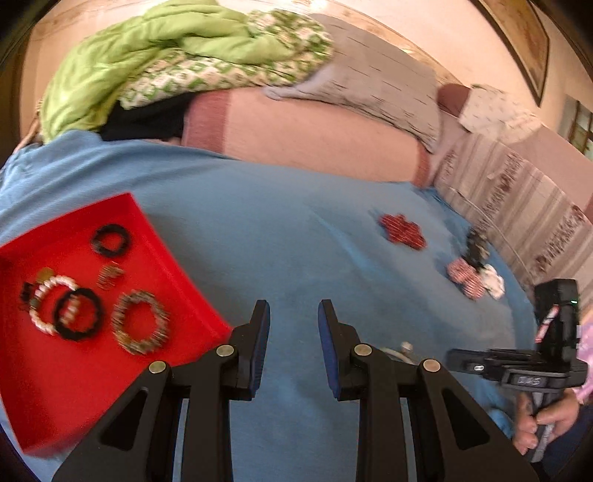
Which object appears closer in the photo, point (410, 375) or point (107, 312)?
point (410, 375)

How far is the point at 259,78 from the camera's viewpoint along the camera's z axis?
17.18 inches

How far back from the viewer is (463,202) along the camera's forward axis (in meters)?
0.624

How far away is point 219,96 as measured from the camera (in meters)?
0.436

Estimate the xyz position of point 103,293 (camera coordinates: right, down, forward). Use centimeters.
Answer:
(-19.0, 4.6, 16.4)

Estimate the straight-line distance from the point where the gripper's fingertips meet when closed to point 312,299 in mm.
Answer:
122

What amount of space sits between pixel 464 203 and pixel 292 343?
765mm

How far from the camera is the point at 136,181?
0.306m

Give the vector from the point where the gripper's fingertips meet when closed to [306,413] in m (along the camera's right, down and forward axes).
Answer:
(0.010, 0.101, 0.020)

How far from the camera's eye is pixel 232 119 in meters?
0.462

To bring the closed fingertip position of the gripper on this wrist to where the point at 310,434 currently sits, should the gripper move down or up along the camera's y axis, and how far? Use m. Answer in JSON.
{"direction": "down", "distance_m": 0.114}

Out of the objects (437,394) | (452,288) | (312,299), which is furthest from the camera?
(452,288)

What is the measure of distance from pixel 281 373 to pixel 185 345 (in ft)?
0.284

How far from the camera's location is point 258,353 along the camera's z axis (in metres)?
0.081

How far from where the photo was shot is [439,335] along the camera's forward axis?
0.249 meters

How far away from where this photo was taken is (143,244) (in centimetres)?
22.7

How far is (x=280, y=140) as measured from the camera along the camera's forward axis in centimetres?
52.0

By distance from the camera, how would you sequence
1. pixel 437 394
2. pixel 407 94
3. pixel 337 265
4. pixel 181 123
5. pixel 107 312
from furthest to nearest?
pixel 407 94 → pixel 181 123 → pixel 337 265 → pixel 107 312 → pixel 437 394

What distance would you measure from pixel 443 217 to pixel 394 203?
20.1cm

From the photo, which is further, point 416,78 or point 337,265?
point 416,78

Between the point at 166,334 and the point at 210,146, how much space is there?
0.463 meters

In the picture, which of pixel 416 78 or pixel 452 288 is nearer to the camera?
pixel 452 288

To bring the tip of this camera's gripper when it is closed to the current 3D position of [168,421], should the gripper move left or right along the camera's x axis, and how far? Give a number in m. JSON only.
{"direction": "left", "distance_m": 0.039}

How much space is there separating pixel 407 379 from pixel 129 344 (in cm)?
19.2

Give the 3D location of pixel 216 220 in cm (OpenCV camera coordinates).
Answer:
(-11.0, -3.8, 30.4)

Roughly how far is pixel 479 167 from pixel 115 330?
0.944m

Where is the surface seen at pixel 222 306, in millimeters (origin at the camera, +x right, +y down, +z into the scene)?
(-70, 58, 210)
